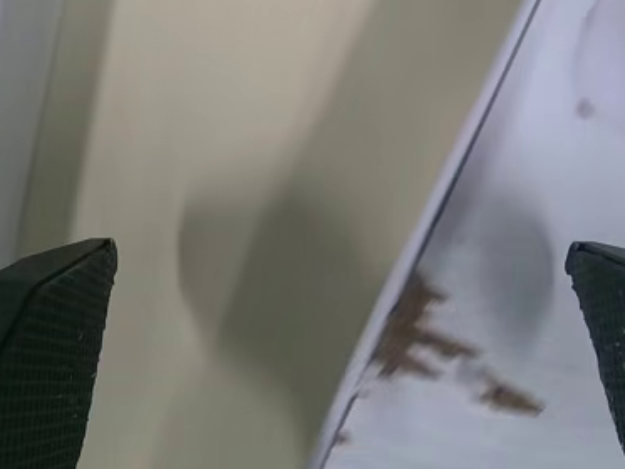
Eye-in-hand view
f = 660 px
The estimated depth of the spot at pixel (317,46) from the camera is 12.6 cm.
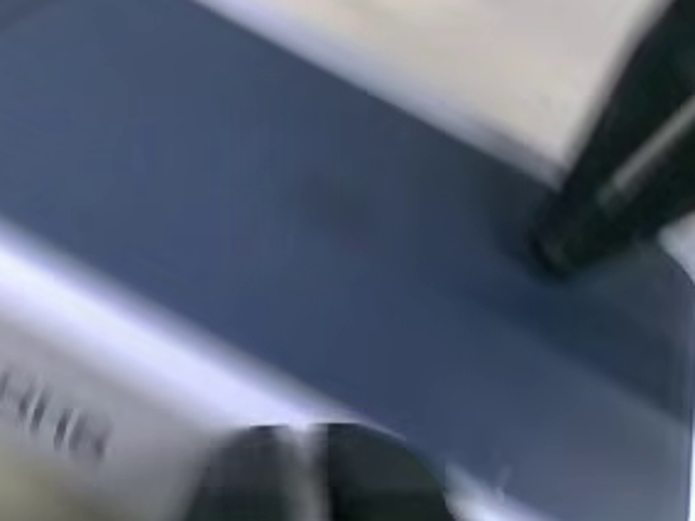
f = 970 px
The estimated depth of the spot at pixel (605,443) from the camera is 12.9 cm.
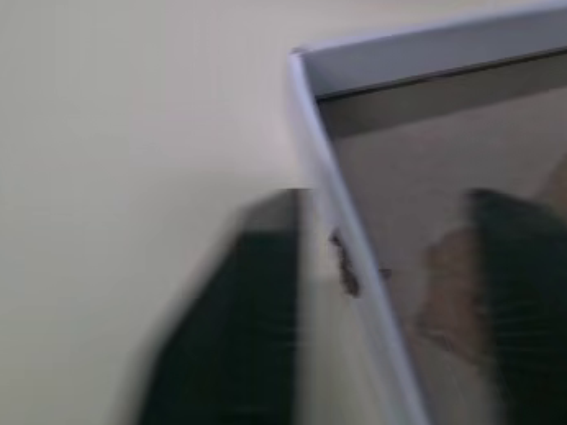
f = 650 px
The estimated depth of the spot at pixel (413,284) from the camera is 10.1 cm.
